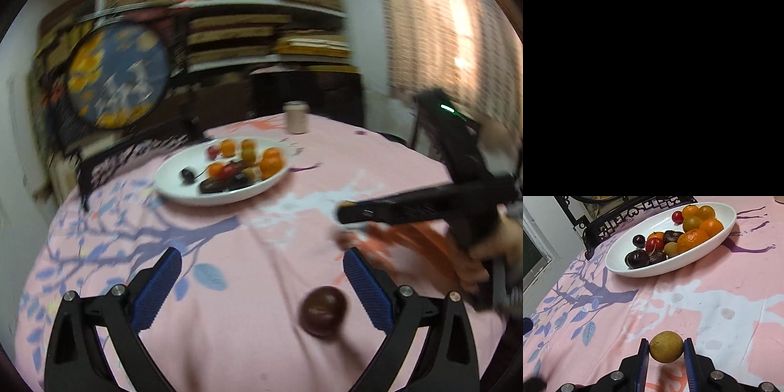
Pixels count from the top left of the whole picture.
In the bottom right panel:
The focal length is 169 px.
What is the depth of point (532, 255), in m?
1.040
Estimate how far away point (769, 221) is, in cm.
23.5
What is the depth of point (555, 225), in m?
1.082
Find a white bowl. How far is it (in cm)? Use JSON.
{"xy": [643, 271], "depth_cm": 21.5}
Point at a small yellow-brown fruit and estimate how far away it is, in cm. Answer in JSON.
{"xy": [666, 347], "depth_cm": 11.6}
